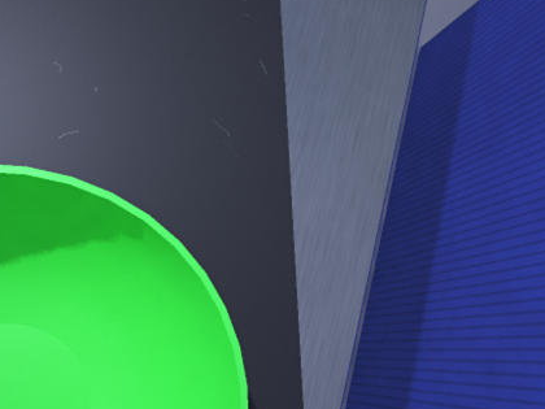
(1) Could you estimate how far the spot at column 389, row 304 is from the camera, in inches? Reply in plain English.
Solution: The estimated depth of the spot at column 389, row 304 from the camera is 39.0 inches.
(2) Could you estimate how far the bowl located at column 42, row 318 is from the camera, in inches? Reply in plain English.
Solution: The estimated depth of the bowl located at column 42, row 318 from the camera is 10.8 inches.
(3) Could you estimate how far the spot at column 130, row 395 is from the camera, in inches? Reply in plain English.
Solution: The estimated depth of the spot at column 130, row 395 from the camera is 10.9 inches.
(4) Could you estimate how far the spot at column 327, row 53 is from the camera, in inches? Reply in plain English.
Solution: The estimated depth of the spot at column 327, row 53 from the camera is 14.8 inches.
(5) Could you estimate how far the spot at column 288, row 210 is from the camera, in inches? Reply in plain English.
Solution: The estimated depth of the spot at column 288, row 210 from the camera is 13.3 inches.
(6) Could you estimate how far the spot at column 196, row 256 is from the camera, in inches? Reply in plain English.
Solution: The estimated depth of the spot at column 196, row 256 from the camera is 12.3 inches.
(7) How far is the spot at column 129, row 82 from me, looking through this camera, in inches? Reply in plain English.
Solution: In camera coordinates, the spot at column 129, row 82 has a depth of 12.7 inches.
